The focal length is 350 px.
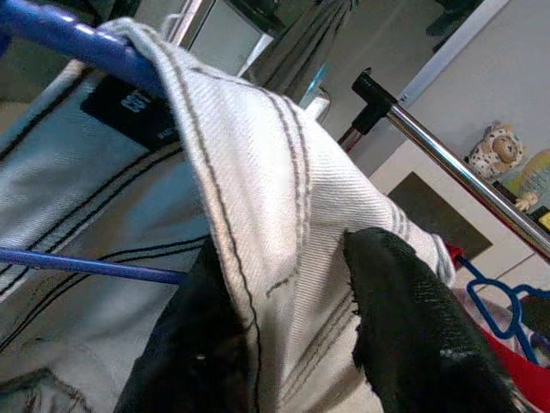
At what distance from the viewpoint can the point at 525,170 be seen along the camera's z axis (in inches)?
37.02

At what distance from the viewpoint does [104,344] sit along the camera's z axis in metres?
0.12

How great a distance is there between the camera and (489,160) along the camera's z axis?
3.092 ft

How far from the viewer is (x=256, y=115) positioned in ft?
0.23

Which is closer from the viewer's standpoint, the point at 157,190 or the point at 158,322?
the point at 158,322

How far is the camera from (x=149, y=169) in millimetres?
87

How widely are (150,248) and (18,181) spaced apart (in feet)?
0.12

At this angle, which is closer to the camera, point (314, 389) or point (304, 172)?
point (304, 172)

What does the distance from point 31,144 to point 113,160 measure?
2.1 cm

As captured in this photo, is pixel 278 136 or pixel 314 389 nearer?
pixel 278 136

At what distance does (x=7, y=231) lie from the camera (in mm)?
86

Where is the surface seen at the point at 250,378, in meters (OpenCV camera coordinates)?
(-0.004, 0.032, 0.062)

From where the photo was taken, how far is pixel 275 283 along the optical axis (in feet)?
0.24

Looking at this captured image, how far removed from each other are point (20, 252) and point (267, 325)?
6.3 centimetres

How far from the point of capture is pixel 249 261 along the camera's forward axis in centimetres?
6.5

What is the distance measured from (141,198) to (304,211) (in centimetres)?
4.3

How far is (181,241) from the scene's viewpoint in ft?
0.32

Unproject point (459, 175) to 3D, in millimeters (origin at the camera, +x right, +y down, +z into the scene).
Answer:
(215, -32, 399)

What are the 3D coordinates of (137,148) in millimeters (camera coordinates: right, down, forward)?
(-34, -13, 84)

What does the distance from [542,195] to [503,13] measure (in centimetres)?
50.3

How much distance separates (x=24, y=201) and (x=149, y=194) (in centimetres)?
2.9
